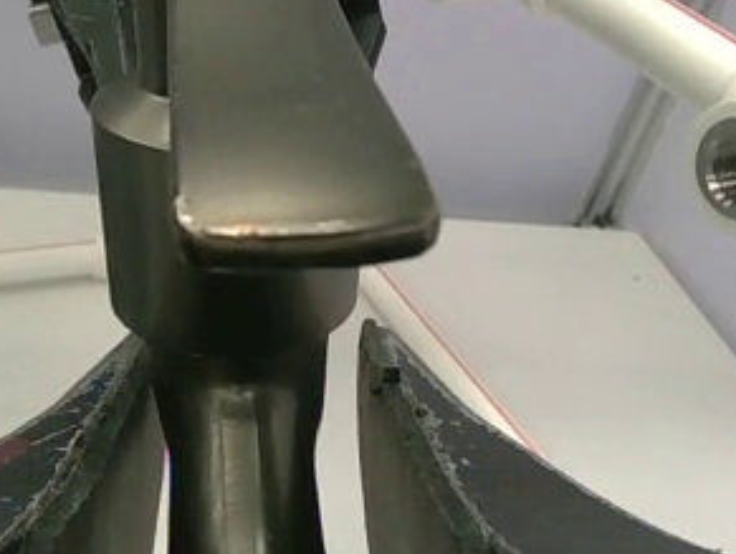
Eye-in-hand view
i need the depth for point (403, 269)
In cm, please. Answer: 87.8 centimetres.
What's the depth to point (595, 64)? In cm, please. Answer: 99.4 centimetres.
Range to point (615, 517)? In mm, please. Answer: 86 millimetres.
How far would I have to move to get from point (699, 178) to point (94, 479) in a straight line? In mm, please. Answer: 230 millimetres.
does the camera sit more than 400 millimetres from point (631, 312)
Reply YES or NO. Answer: YES.
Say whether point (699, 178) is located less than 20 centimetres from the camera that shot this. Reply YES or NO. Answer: NO.
